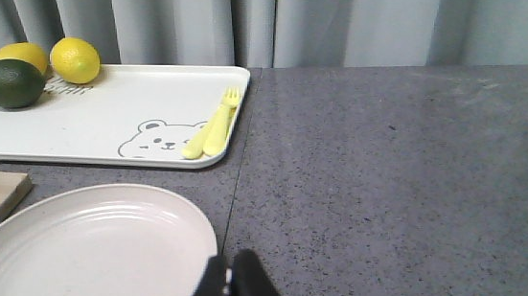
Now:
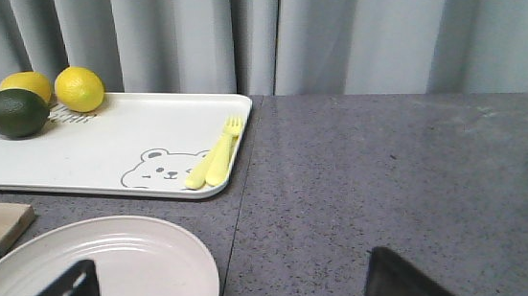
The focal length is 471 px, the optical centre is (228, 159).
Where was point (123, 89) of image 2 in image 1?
[119, 61]
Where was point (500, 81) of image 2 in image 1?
[501, 54]
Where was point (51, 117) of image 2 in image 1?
[47, 89]
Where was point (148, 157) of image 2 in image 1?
[145, 128]
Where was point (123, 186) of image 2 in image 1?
[120, 156]
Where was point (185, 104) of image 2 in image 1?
[183, 77]
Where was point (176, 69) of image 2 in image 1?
[174, 43]
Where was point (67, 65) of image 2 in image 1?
[63, 37]
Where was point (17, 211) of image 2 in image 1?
[14, 179]
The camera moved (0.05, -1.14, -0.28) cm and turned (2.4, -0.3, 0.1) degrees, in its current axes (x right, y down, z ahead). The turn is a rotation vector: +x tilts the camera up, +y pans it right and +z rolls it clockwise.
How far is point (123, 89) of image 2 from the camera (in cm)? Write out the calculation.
In image 1: (119, 61)
Lens distortion: small
Without the rotation = (119, 61) rotated by (-2.4, 0.3, -0.1) degrees = (122, 82)
Disparity in y = 82 - 89 = -7 px, too small to triangulate
Depth by eye ≈ 80.6 cm
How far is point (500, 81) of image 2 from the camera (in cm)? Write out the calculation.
In image 1: (501, 54)
Lens distortion: small
Without the rotation = (501, 54) rotated by (-2.4, 0.3, -0.1) degrees = (502, 74)
Disparity in y = 74 - 81 = -7 px, too small to triangulate
Depth by eye ≈ 70.4 cm
